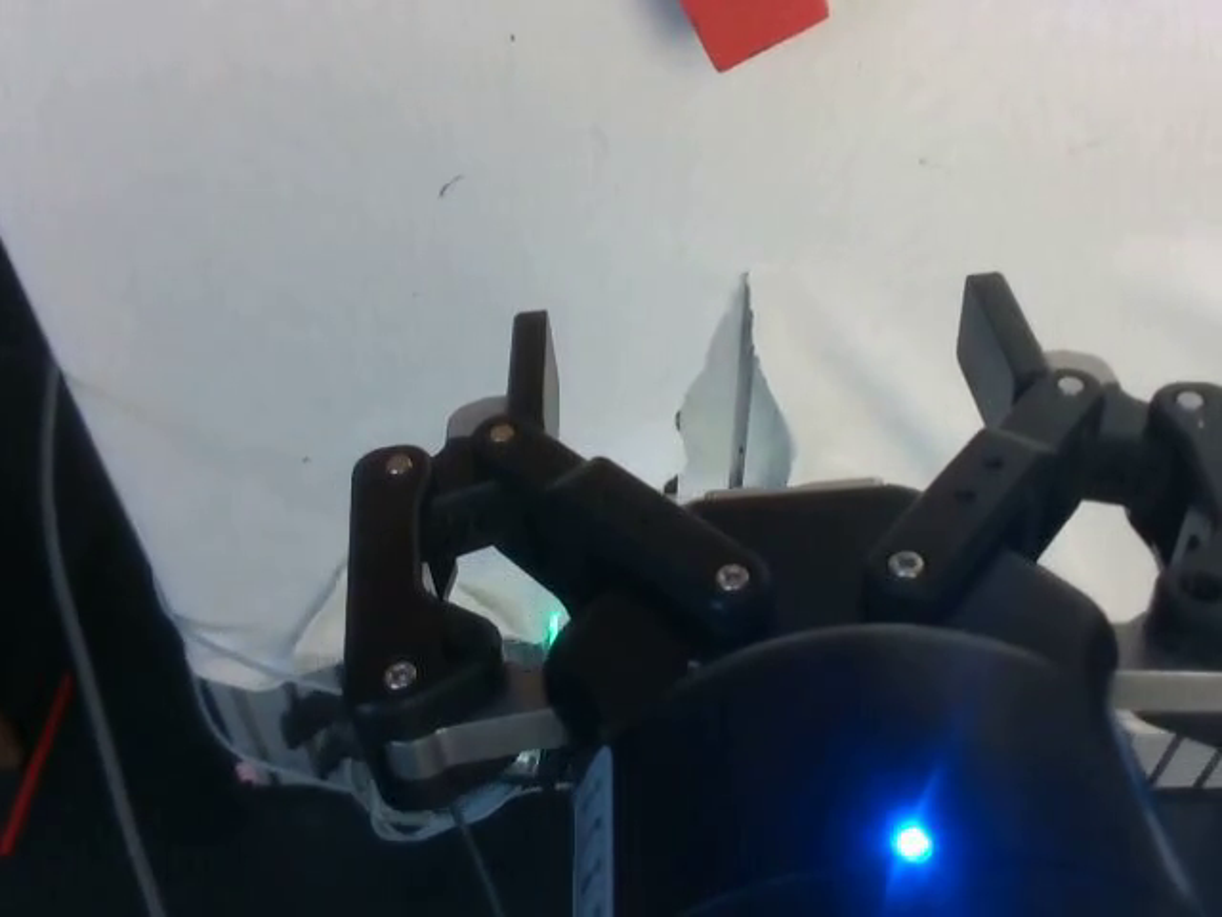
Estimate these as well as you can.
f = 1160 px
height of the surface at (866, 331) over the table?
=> 0 centimetres
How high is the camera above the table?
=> 49 centimetres
